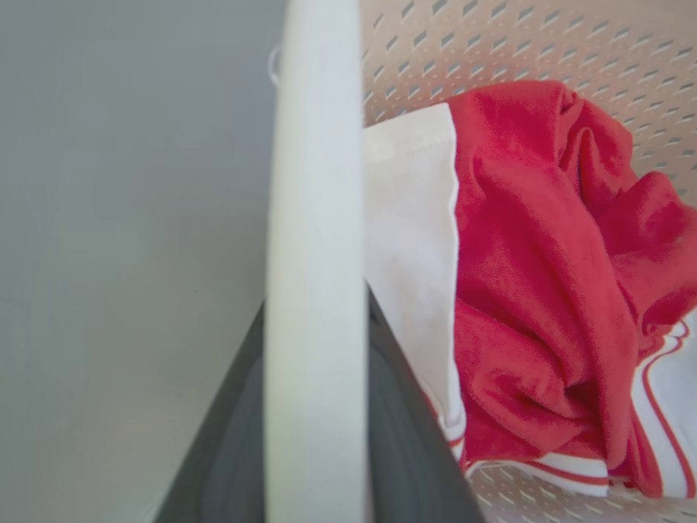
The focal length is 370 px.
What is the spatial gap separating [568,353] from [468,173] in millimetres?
61

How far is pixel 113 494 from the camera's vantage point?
163 millimetres

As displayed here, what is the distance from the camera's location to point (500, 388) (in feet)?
0.400

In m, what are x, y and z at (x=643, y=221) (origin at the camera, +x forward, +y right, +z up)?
(0.135, 0.102, 0.014)

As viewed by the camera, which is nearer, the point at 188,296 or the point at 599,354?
the point at 599,354

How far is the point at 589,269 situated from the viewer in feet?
0.356

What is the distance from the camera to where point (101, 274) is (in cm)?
17.3

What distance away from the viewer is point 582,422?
0.132 meters

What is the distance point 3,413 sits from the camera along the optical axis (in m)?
0.152

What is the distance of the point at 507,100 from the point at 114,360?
0.204 meters

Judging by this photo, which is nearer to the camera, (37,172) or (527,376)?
(527,376)

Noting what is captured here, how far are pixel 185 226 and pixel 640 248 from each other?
19.0 centimetres

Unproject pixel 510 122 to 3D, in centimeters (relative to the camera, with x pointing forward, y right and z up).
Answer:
(13.2, 5.6, 4.8)

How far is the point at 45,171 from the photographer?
17.0 centimetres

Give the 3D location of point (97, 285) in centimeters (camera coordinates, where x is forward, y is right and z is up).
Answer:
(17.2, -12.6, -1.2)

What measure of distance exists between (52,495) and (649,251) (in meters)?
0.262

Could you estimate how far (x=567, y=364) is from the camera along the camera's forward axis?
116 millimetres

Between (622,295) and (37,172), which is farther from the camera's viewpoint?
(37,172)

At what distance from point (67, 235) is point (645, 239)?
0.804 feet

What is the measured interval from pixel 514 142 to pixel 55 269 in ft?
0.691

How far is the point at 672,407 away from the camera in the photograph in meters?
0.157
